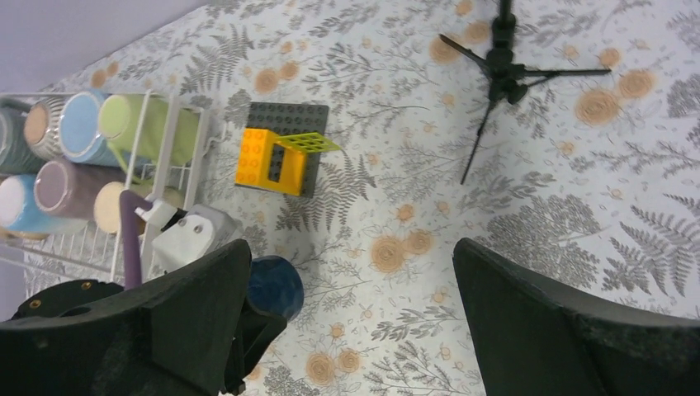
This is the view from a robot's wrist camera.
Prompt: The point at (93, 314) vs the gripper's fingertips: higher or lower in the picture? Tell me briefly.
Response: In the picture, the point at (93, 314) appears lower than the gripper's fingertips.

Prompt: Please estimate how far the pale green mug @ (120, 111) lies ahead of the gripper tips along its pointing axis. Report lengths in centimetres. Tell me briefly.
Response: Around 27.1cm to go.

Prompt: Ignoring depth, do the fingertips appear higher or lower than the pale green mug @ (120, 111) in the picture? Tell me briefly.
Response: In the picture, the fingertips appear lower than the pale green mug @ (120, 111).

